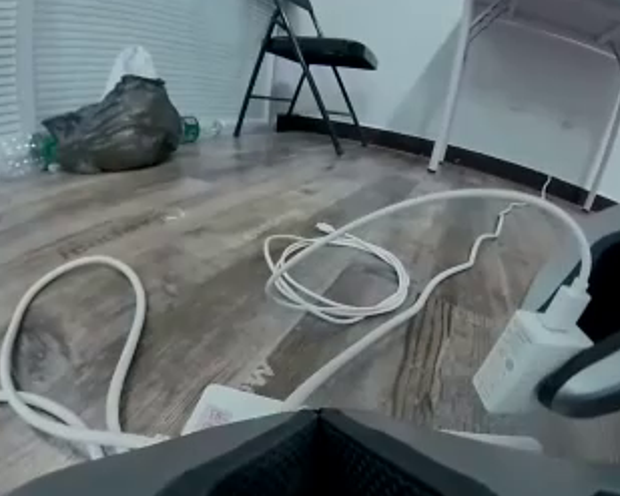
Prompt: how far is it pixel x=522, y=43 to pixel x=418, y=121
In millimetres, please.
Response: 633 mm

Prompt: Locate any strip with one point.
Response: x=241, y=408

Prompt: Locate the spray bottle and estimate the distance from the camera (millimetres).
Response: no spray bottle in this image

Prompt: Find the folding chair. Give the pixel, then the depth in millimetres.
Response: x=310, y=23, 1362 mm

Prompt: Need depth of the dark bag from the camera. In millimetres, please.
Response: 580 mm

